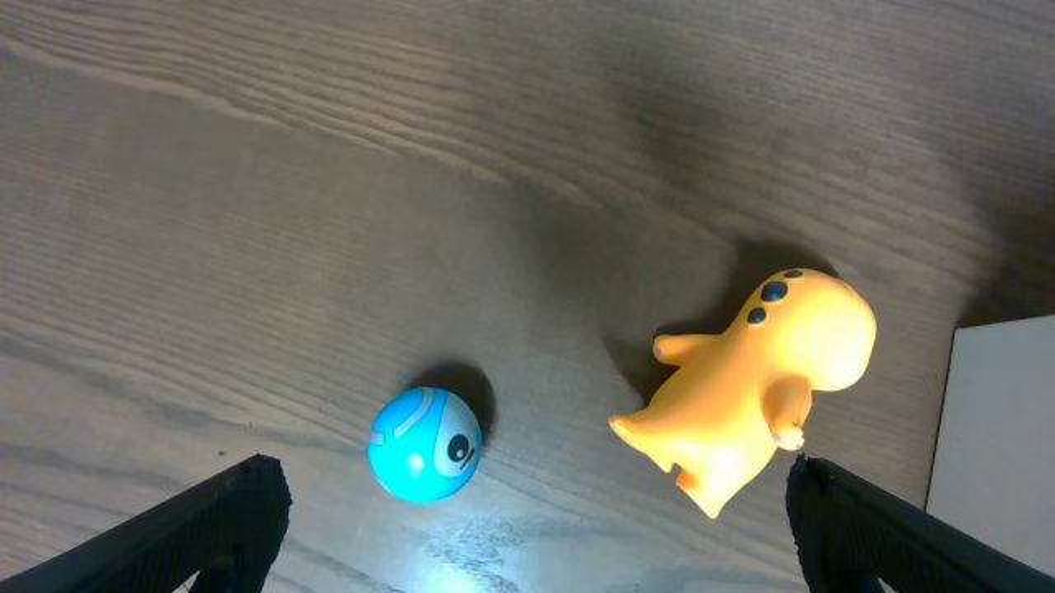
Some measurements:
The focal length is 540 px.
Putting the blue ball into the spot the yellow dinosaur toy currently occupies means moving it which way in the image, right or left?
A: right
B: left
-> A
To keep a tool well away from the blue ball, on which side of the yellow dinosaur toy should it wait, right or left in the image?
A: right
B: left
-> A
